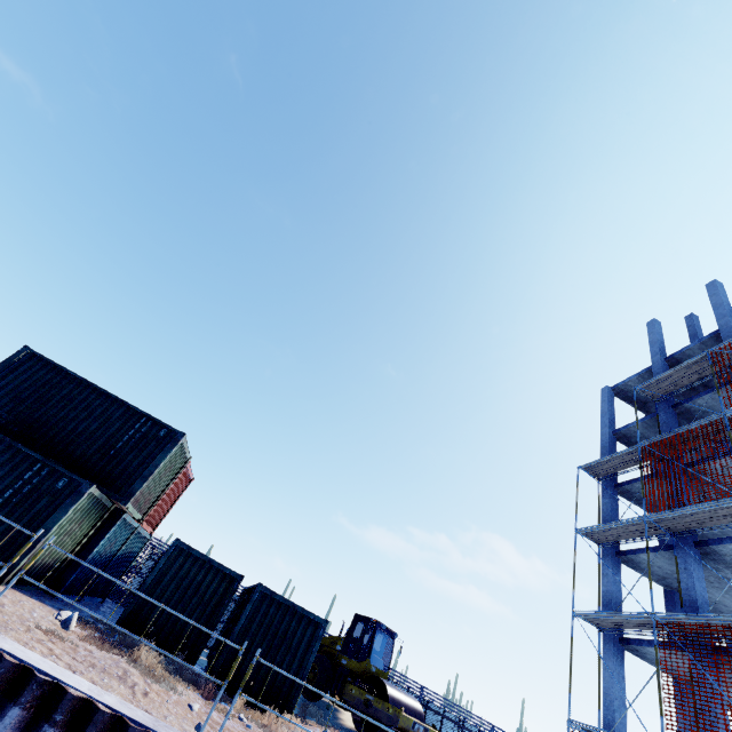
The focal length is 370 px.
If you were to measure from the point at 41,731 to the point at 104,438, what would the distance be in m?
8.00

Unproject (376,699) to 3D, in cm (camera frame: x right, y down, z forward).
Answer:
(36, 1101, 1209)

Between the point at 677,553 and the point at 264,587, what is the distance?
18.0 metres

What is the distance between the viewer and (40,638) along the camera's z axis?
22.0 ft

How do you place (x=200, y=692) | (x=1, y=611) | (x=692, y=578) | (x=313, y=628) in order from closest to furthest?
(x=1, y=611) < (x=200, y=692) < (x=313, y=628) < (x=692, y=578)

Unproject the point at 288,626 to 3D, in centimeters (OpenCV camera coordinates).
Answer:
(-228, 770, 1083)

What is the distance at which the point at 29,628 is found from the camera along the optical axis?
6844 millimetres

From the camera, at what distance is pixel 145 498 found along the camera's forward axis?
12.1 metres

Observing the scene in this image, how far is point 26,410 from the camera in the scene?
36.9ft

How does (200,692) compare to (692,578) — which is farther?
(692,578)

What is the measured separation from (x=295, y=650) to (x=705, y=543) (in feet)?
57.9

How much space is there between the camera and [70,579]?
10.4 m

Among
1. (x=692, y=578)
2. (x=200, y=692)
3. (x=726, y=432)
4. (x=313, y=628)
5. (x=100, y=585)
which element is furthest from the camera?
(x=726, y=432)

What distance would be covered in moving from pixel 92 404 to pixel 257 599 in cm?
812

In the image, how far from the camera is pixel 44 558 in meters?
9.38

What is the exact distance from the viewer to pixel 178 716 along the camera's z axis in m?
6.63

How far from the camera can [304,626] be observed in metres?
11.0

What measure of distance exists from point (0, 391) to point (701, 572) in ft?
89.3

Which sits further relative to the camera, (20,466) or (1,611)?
(20,466)

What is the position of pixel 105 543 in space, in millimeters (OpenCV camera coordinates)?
(-8215, 5615, 11555)

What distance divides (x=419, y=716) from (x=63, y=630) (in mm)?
11726

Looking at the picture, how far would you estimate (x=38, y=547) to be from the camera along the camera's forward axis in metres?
8.68

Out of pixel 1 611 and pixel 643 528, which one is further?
pixel 643 528
